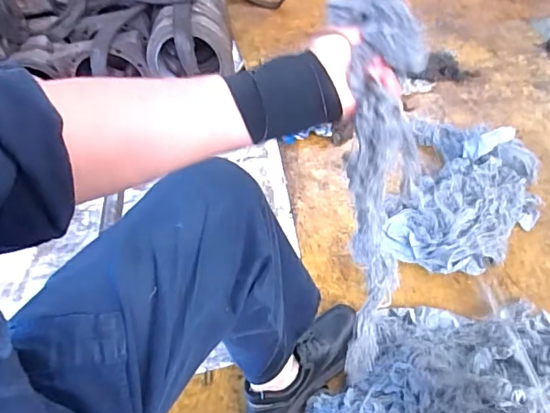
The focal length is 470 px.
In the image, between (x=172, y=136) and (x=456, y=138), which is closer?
(x=172, y=136)

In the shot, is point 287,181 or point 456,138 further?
point 287,181

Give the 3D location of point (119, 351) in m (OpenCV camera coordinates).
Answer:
(-0.138, 0.132, 0.454)

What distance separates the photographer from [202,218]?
0.511 metres

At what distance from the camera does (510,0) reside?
163.0cm

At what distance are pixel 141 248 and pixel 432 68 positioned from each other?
123.4 centimetres

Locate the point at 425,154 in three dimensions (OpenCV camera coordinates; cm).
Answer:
(39.6, -13.5, 119.3)

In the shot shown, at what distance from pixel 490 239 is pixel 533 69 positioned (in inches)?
29.49

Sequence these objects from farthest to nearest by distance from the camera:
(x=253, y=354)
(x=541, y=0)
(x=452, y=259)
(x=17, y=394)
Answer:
(x=541, y=0) → (x=452, y=259) → (x=253, y=354) → (x=17, y=394)

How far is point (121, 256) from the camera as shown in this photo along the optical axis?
499 millimetres

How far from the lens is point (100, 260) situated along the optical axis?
1.642 ft

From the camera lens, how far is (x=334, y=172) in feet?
4.077

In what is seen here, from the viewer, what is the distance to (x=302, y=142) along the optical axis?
135.0 centimetres

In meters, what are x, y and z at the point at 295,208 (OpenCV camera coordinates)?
(0.054, 0.006, 1.152)

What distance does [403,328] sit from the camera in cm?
83.7

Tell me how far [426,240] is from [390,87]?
60.7 cm

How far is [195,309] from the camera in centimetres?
51.0

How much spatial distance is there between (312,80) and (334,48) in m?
0.042

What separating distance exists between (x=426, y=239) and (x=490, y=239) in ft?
0.428

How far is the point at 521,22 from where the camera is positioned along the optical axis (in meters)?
1.557

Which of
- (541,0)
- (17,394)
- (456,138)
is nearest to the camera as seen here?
(17,394)

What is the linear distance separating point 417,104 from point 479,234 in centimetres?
56.6

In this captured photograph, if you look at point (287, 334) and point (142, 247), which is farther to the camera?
point (287, 334)
